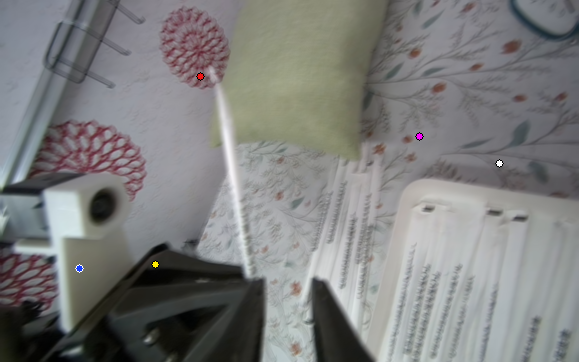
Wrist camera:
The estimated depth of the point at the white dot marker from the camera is 22 centimeters.
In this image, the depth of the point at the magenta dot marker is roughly 28 centimeters.
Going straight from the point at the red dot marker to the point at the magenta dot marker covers 54 centimeters.
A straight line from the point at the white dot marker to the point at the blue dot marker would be 37 centimeters long.
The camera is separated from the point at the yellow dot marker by 13 centimeters.
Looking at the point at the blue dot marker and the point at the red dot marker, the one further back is the point at the red dot marker.
